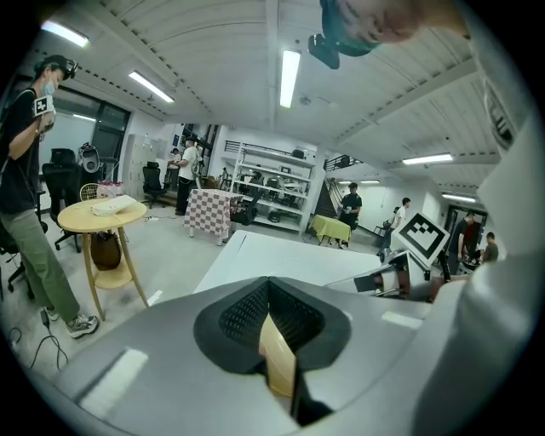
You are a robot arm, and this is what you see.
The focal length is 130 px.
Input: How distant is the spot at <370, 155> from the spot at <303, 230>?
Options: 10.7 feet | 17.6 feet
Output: 10.7 feet
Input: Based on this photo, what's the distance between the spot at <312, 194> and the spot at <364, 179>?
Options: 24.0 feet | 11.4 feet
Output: 11.4 feet
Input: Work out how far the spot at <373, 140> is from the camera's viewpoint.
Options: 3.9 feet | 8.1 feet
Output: 8.1 feet
